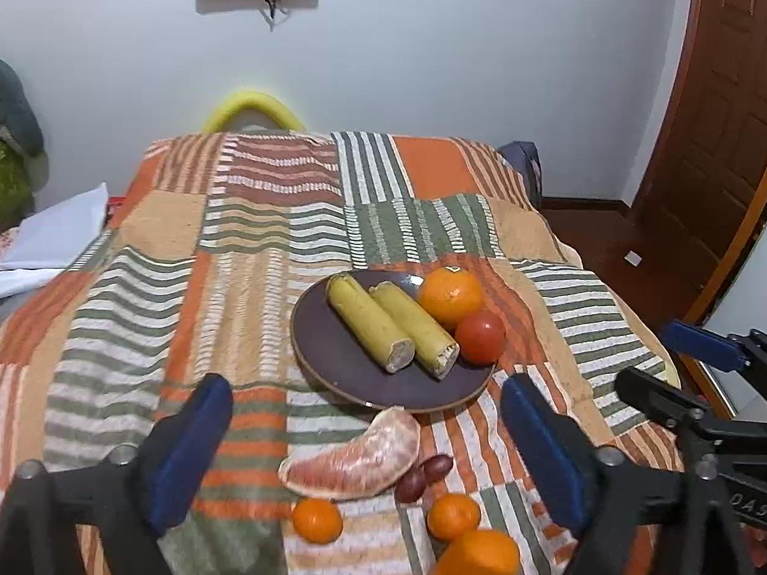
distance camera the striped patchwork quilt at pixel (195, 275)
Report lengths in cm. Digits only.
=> 38.5
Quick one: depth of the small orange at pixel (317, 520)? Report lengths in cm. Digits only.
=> 20.3
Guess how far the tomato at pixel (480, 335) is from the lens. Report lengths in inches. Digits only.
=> 12.6
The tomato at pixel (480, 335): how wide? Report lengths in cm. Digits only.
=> 4.4
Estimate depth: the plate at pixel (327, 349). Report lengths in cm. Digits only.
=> 32.8
